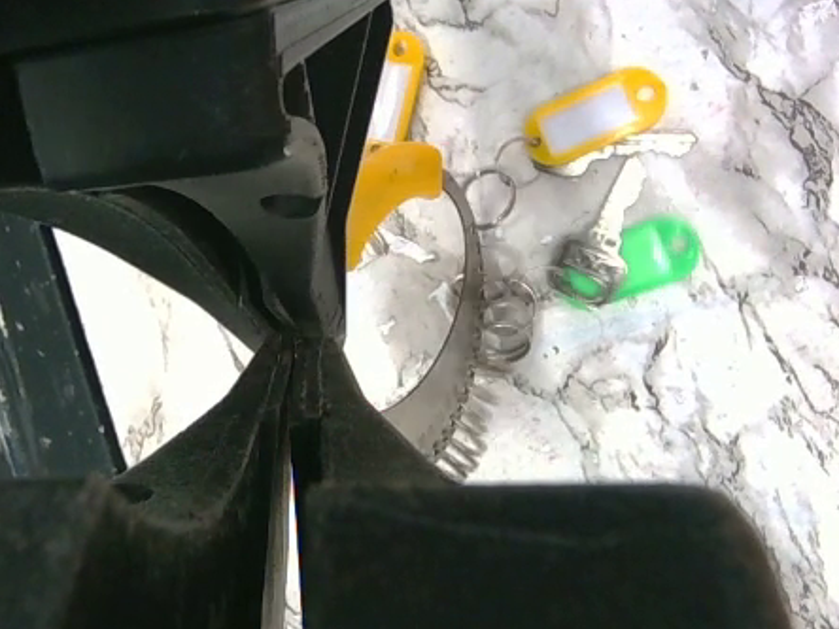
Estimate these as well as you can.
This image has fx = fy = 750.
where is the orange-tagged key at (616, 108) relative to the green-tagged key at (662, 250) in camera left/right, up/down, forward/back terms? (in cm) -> 1.5 to the left, 4.8 up, 0.0 back
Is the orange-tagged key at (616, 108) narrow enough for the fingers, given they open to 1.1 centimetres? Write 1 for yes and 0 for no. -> 0
